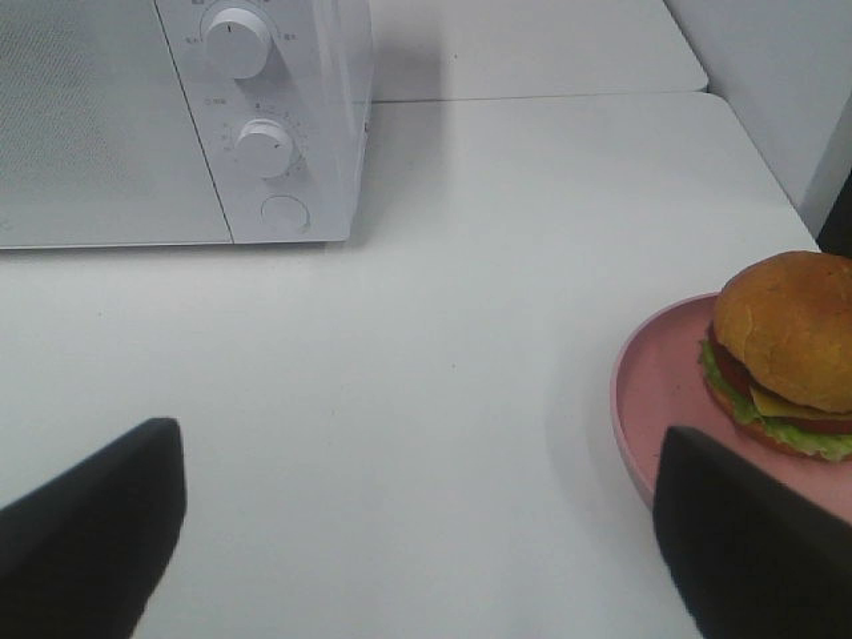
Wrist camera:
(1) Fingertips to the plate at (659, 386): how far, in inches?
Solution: 13.5
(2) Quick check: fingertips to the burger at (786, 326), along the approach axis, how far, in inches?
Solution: 8.6
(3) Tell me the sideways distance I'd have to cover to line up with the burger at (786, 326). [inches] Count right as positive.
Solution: 7.6
